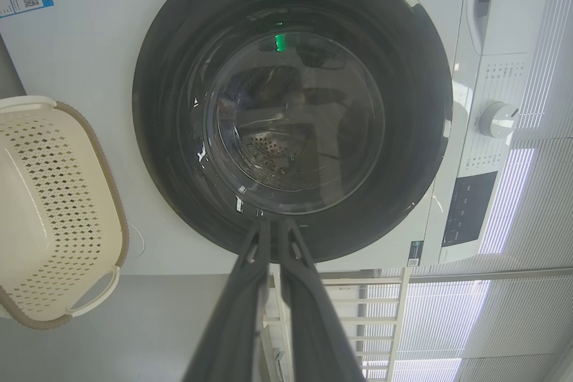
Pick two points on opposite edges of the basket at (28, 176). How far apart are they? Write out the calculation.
Physical span: about 27.7 cm
Opposite edges: (28, 96), (28, 326)
Span in the image = 326 - 96 = 230 px
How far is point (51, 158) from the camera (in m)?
0.432
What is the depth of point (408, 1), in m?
0.319
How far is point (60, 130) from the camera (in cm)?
40.7
